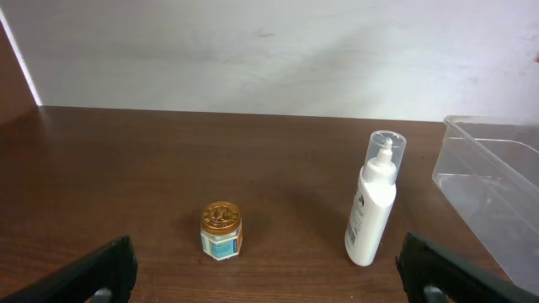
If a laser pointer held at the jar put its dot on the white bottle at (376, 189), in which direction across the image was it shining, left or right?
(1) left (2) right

2

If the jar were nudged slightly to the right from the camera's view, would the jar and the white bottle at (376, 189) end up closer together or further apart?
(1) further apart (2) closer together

2

